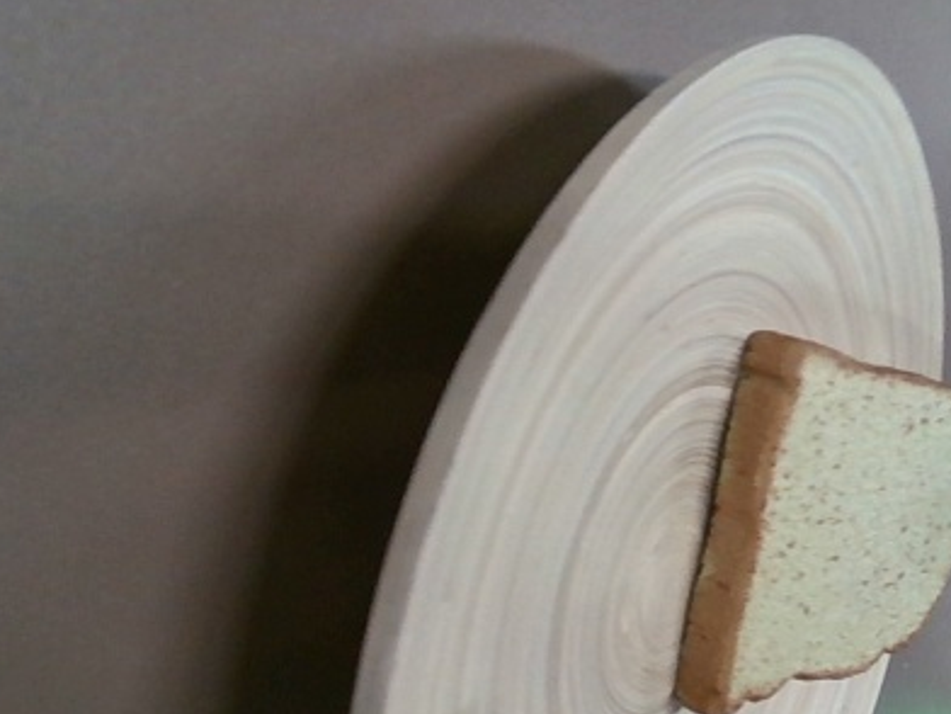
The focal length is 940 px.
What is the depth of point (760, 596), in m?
0.281
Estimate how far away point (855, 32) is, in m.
0.335
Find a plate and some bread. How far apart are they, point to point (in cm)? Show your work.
Plate: pixel (755, 197), depth ≈ 23.2 cm
Bread: pixel (847, 482), depth ≈ 29.6 cm
Difference across the image ≈ 8.4 cm
Depth difference = 29.6 - 23.2 = 6.4 cm
Straight-line distance = √(difference across the image² + depth difference²) = √(8.4² + 6.4²) = 10.6 cm
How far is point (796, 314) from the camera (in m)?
0.282
